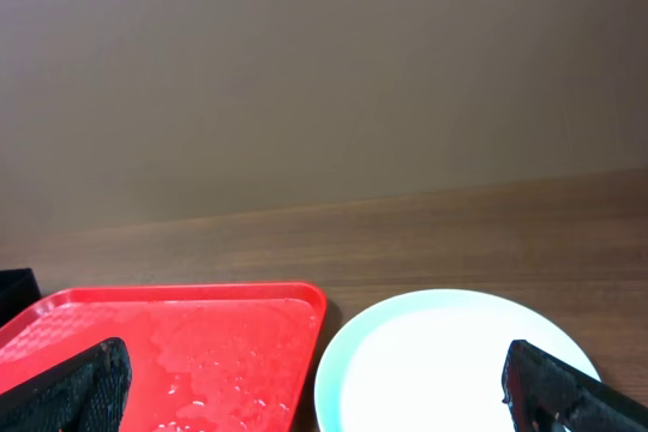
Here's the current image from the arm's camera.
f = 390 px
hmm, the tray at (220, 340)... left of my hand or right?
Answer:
left
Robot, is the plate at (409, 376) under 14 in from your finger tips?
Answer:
Yes
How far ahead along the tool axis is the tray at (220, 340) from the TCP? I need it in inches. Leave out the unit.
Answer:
9.0
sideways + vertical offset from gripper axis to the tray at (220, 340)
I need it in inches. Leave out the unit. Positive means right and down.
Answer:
[-3.9, 8.1]
